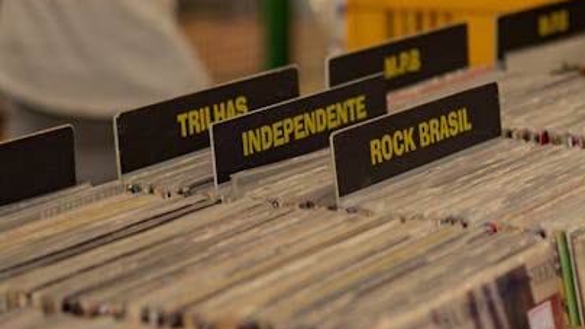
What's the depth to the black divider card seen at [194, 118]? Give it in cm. 269 centimeters
